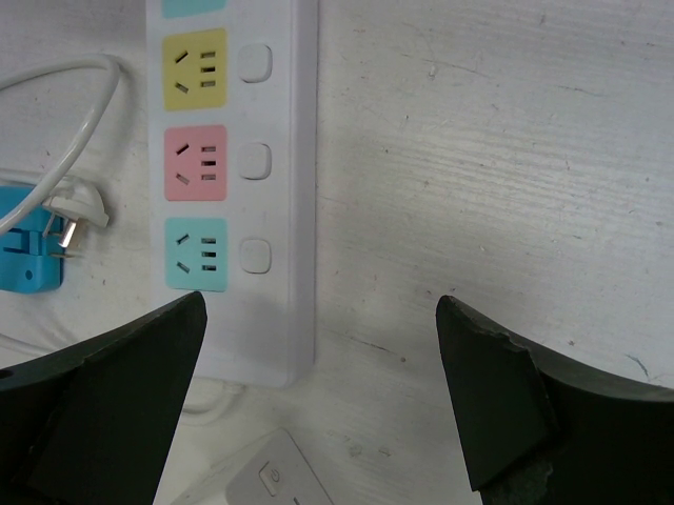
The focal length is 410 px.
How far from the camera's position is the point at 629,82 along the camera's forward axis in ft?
0.528

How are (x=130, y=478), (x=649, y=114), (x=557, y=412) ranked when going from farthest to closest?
(x=649, y=114), (x=130, y=478), (x=557, y=412)

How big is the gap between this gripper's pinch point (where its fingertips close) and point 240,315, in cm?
5.5

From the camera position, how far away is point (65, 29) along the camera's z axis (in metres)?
0.244

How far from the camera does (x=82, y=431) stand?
8.0cm

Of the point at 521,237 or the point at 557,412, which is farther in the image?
the point at 521,237

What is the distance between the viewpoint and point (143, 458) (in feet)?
0.344

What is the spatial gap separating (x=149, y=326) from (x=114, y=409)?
0.024 m

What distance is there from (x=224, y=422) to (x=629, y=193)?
227 mm

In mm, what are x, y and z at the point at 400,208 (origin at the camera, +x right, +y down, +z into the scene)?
(29, -23, 192)

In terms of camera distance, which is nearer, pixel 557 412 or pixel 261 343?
pixel 557 412

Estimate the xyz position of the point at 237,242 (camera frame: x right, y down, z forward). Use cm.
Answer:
(-4.5, -0.7, 18.6)

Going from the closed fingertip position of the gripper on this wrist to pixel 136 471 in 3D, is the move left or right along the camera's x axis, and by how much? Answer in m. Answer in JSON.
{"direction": "left", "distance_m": 0.044}

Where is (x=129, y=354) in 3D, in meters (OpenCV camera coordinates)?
(-0.049, 0.023, 0.097)

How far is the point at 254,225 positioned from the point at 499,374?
123 millimetres

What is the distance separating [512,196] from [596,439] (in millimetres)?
135

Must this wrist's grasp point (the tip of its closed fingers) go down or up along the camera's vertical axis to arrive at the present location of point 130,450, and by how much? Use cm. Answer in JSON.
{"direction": "down", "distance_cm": 2.9}

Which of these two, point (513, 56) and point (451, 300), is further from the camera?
point (513, 56)

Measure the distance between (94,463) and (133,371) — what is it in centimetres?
2.1

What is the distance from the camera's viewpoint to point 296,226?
18.0 centimetres

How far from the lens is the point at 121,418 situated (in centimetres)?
9.4

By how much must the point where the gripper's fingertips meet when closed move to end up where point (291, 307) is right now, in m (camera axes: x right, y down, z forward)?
(-0.014, 0.005, 0.033)

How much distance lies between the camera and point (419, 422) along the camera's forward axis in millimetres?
198

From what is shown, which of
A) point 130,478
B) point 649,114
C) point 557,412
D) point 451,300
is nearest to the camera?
point 557,412

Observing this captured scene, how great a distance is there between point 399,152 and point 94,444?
0.159 m

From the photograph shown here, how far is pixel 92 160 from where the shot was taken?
246 mm

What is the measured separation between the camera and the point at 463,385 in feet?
0.388
